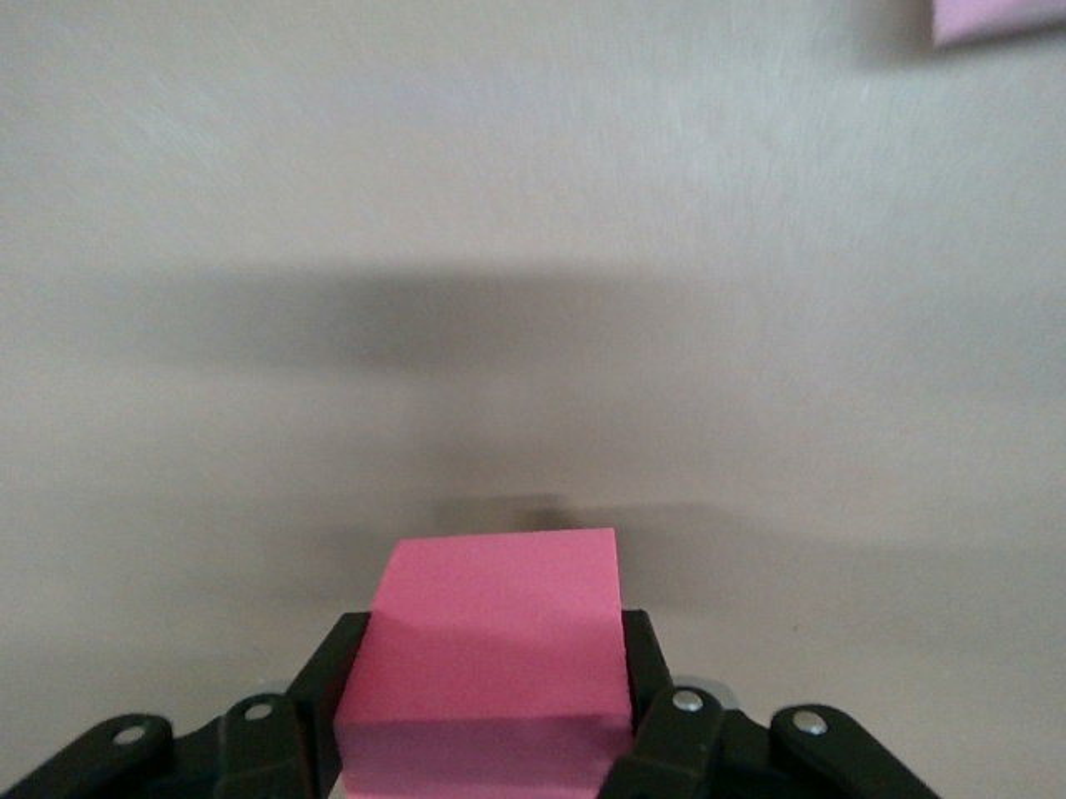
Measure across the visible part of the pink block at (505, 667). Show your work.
True size ≈ 5.5 cm
Edge pixels: (351, 676), (623, 661)
Apparent size = sqrt((623 - 351)^2 + (676 - 661)^2) = 272 px
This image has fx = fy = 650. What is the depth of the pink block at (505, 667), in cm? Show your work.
Depth = focal length * true size / apparent size = 650 * 5.5 / 272 = 13.1 cm
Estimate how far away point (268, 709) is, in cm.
11.1
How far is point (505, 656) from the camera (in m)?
0.13
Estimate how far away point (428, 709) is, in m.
0.12
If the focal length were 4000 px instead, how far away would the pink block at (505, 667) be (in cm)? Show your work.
Depth = focal length * true size / apparent size = 4000 * 5.5 / 272 = 80.9 cm
